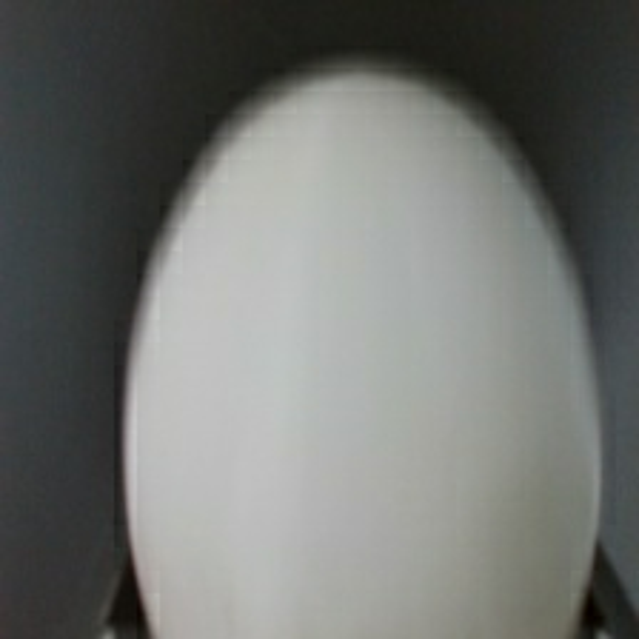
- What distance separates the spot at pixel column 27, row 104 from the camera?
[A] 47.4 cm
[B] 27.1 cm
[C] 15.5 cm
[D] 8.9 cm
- [D] 8.9 cm
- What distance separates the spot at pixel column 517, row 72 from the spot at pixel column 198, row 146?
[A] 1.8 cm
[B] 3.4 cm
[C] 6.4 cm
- [C] 6.4 cm
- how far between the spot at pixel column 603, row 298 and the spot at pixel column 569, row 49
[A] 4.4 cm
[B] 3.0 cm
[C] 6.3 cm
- [B] 3.0 cm
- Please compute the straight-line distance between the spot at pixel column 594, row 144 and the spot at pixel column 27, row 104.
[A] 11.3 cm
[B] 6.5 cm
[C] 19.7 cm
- [A] 11.3 cm
